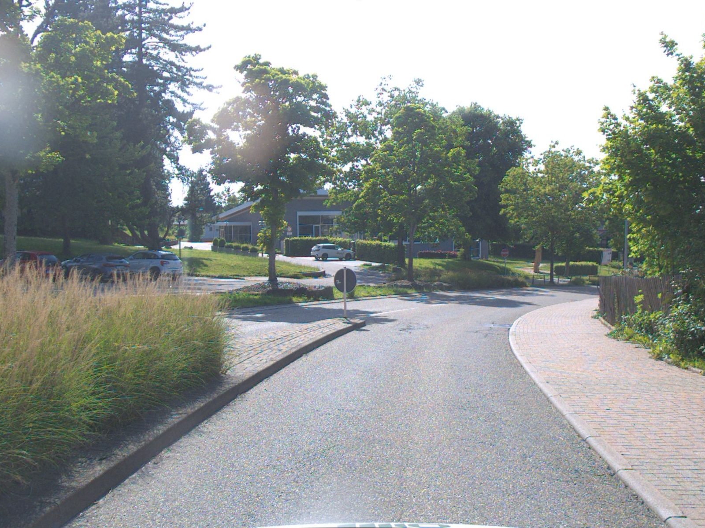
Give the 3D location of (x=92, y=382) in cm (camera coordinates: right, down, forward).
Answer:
(-183, 80, 502)

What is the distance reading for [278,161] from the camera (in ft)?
92.1

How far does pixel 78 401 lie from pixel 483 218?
68.1 meters

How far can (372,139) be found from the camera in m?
65.0

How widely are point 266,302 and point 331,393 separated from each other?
1631 cm

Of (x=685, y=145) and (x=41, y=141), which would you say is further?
(x=41, y=141)

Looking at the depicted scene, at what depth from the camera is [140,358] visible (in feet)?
19.6

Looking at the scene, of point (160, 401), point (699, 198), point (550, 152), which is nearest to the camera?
point (160, 401)

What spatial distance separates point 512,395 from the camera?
8.30 m

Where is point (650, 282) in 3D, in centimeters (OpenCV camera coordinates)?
(542, 33, 1292)

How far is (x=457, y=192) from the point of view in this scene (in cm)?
3937

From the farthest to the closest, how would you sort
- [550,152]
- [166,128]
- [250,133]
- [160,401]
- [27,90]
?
[550,152] > [166,128] > [250,133] > [27,90] > [160,401]

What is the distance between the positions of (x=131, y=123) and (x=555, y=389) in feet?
152

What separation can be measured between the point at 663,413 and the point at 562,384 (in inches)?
74.9

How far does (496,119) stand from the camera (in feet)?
238

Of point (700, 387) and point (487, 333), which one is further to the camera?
point (487, 333)

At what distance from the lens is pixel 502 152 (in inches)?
2938

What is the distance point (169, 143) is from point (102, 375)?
4957 centimetres

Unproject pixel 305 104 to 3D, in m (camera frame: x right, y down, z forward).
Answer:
(-1.99, -6.47, 30.20)

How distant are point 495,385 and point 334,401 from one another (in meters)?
2.49

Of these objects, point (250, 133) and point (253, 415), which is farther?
point (250, 133)

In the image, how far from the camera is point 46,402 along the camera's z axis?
4288mm

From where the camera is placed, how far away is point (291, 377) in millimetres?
9365
